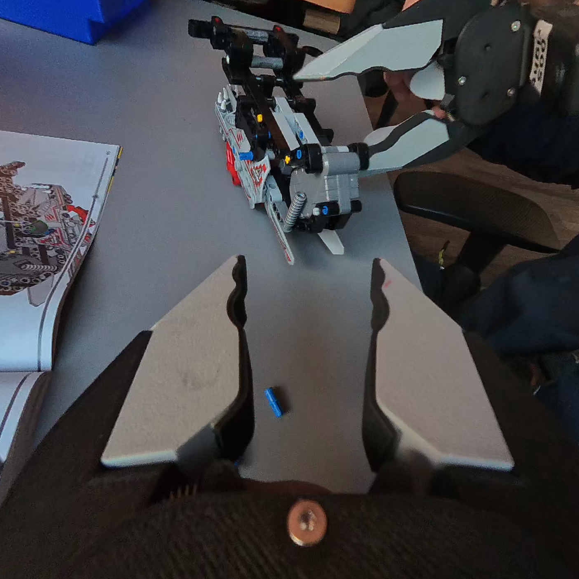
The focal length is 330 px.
Need depth of the blue pin @ column 273, row 402 from the camera.
(A) 0.181 m
(B) 0.092 m
(C) 0.046 m
Answer: A
Need depth of the grey table @ column 136, row 99 from the camera.
(A) 0.178 m
(B) 0.325 m
Answer: B
Need depth of the black chair @ column 472, row 211 from the camera.
(A) 0.736 m
(B) 0.227 m
(C) 1.324 m
(D) 0.409 m
Answer: D
Need depth of the model @ column 278, row 138 from the camera.
(A) 0.141 m
(B) 0.211 m
Answer: B
Need depth of the spot at column 520, row 355 from the camera.
(A) 0.252 m
(B) 0.515 m
Answer: A
Need depth of the spot at column 204, row 261 from the camera.
(A) 0.232 m
(B) 0.370 m
Answer: A
